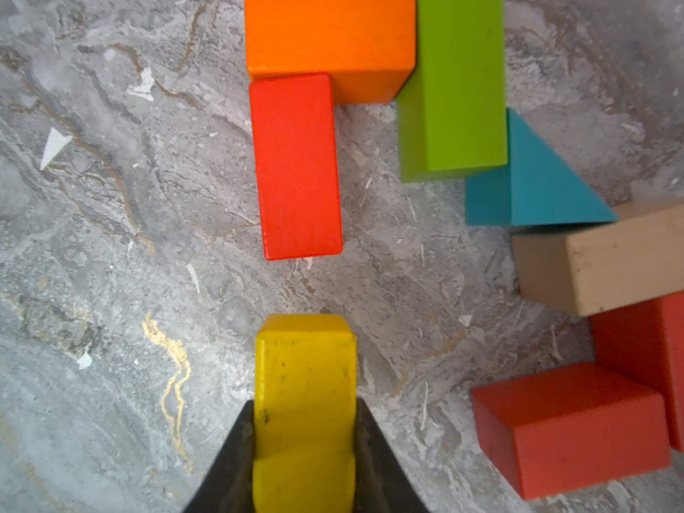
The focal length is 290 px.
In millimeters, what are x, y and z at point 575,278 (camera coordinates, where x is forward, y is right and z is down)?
(121, 87, 8)

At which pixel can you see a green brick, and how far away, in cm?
(456, 88), 10.7 cm

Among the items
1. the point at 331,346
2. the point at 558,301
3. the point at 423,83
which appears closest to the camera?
the point at 331,346

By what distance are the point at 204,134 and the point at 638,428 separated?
21.4 centimetres

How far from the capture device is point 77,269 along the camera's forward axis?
120 mm

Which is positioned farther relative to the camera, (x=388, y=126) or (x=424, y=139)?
(x=388, y=126)

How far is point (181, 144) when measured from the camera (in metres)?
0.122

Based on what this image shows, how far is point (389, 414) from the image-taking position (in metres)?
0.146

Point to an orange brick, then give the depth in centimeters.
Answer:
(330, 40), 10.0 centimeters

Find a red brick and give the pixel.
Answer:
(296, 166)

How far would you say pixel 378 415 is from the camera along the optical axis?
146 millimetres

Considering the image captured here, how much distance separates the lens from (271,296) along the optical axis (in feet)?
0.438

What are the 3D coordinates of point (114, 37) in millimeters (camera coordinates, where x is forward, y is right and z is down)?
(114, -101, -91)

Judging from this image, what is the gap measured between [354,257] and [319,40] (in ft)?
0.268

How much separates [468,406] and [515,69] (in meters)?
0.150

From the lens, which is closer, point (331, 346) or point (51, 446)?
point (331, 346)

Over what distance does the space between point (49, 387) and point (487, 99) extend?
0.222m

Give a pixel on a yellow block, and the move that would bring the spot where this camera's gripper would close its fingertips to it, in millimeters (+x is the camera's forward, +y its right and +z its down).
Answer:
[304,390], offset (-20, 2, -17)

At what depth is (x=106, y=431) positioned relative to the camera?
5.02 inches

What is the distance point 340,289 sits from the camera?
138mm

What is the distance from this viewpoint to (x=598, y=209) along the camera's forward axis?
119 mm
